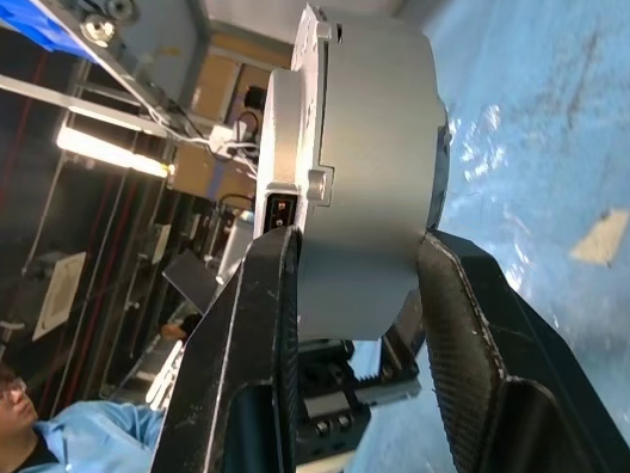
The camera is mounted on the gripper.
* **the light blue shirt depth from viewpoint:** 111 cm
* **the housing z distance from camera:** 9 cm
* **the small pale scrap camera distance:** 20 cm
